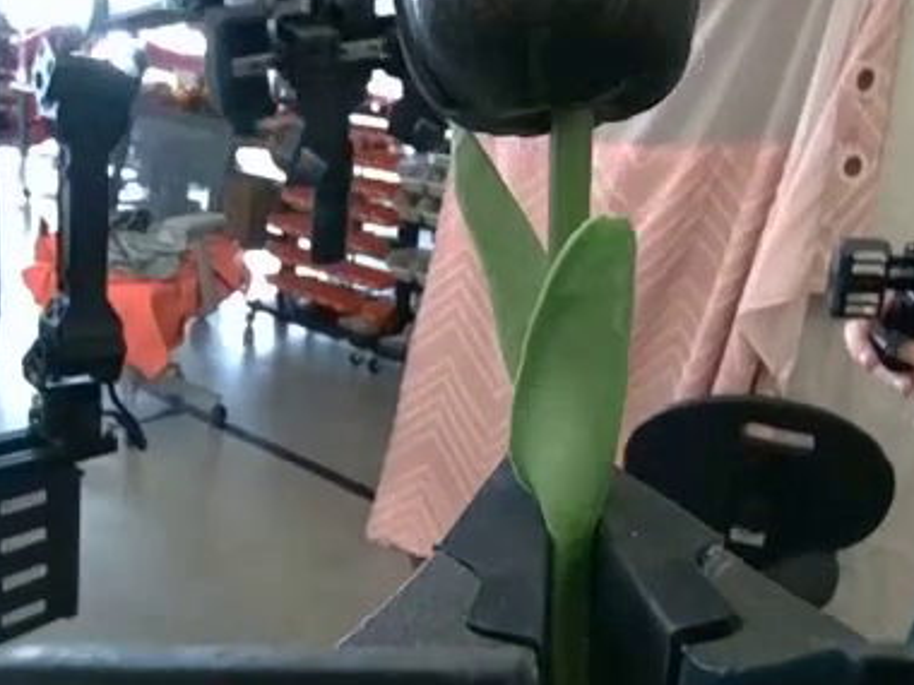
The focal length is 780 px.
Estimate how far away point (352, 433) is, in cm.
317.5
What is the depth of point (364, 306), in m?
3.98
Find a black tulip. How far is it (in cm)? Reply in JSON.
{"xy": [544, 20], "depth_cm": 9.3}
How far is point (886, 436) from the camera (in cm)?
170.9
